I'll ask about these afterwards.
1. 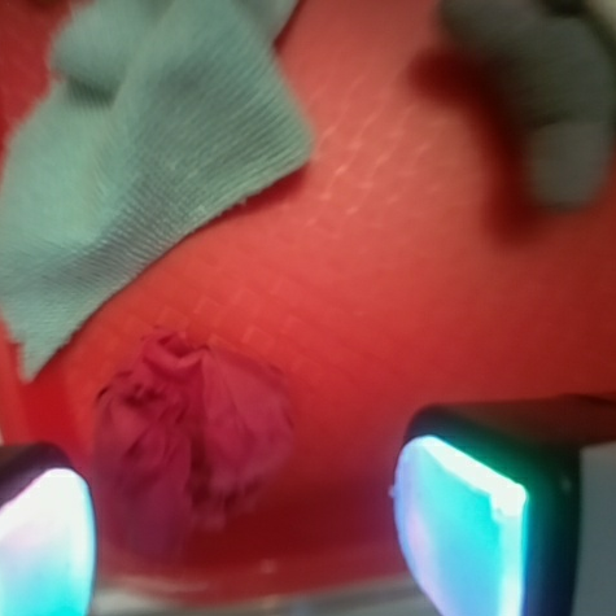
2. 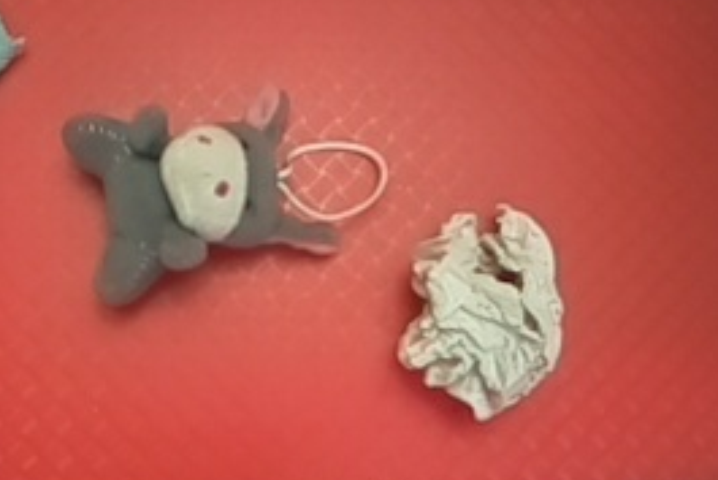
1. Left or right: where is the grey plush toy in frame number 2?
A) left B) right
A) left
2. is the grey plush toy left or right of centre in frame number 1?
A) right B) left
A) right
